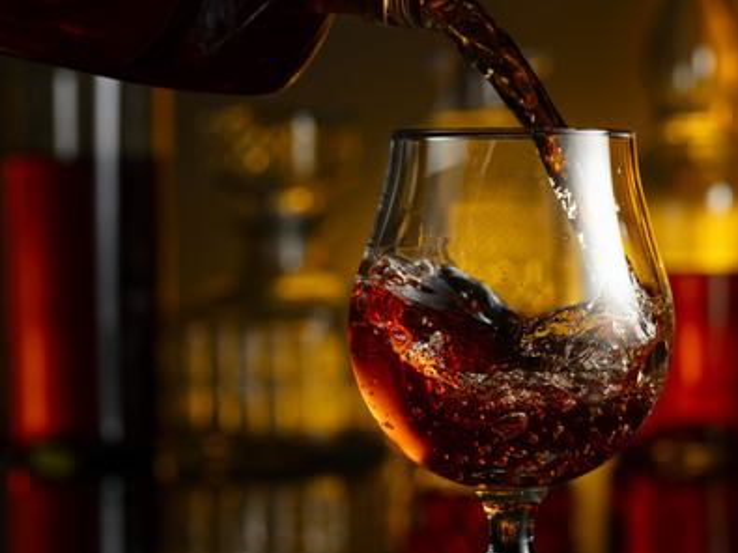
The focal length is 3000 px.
Query: Please tell me whether point 249,167 or point 505,408 is farther from the camera. Tell me briefly.
Result: Point 249,167, by depth.
Query: Of point 578,419 and point 733,206, which sits deeper in the scene? Answer in a sentence.
Result: Point 733,206 is farther.
Query: Depth to the glass rim, please. [cm] Tell me briefly.
Result: Somewhere near 85.7 cm.
